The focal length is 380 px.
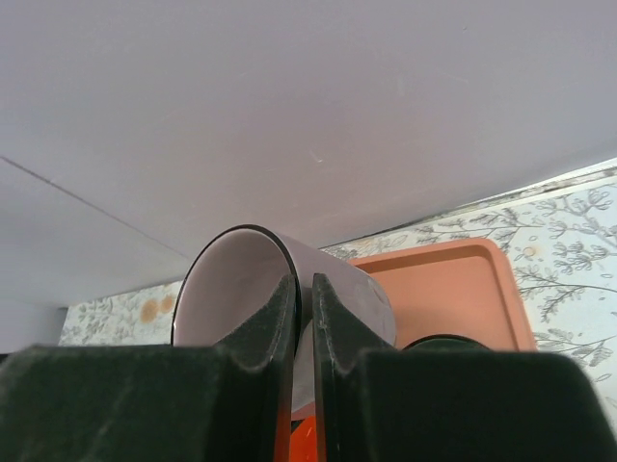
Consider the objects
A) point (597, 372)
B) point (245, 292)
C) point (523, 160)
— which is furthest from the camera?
point (523, 160)

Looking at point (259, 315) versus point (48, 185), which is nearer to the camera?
point (259, 315)

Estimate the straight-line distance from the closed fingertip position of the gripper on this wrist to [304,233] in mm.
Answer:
309

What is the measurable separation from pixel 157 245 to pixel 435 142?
0.361 m

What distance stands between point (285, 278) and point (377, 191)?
26.7 centimetres

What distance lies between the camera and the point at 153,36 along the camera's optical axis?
241 millimetres

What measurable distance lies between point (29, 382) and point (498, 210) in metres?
0.400

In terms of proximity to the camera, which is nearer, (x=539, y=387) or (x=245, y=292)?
(x=539, y=387)

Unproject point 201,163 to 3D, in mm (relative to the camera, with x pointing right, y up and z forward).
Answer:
(-100, 67, 352)

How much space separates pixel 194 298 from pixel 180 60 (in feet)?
0.543

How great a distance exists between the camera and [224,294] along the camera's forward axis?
0.697 feet

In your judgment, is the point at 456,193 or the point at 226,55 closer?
the point at 226,55

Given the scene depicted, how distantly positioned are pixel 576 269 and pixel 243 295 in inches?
11.09

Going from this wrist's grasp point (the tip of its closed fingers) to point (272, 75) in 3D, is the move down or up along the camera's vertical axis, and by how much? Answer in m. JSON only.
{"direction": "up", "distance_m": 0.132}

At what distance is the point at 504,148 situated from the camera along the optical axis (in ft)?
1.096

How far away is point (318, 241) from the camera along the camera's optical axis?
1.539ft

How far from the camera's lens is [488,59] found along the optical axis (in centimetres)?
25.7

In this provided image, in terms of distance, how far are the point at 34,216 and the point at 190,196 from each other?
195 millimetres

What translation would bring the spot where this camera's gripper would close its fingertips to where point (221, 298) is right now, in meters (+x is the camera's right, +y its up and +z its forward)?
(-0.048, -0.016, 0.062)

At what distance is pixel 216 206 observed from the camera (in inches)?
16.29

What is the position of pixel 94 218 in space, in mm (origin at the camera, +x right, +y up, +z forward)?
(-247, 20, 435)

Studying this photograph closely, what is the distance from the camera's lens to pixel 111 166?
355mm

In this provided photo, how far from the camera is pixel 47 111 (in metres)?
0.296

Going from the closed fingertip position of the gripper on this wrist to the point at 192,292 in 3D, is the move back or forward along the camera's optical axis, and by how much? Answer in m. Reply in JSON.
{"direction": "forward", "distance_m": 0.050}

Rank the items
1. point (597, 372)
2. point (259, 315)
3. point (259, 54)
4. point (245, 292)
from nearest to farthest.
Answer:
point (259, 315) → point (245, 292) → point (259, 54) → point (597, 372)

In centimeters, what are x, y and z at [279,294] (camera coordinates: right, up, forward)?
(-0.9, -1.9, 12.0)

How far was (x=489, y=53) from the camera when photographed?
25.2 centimetres
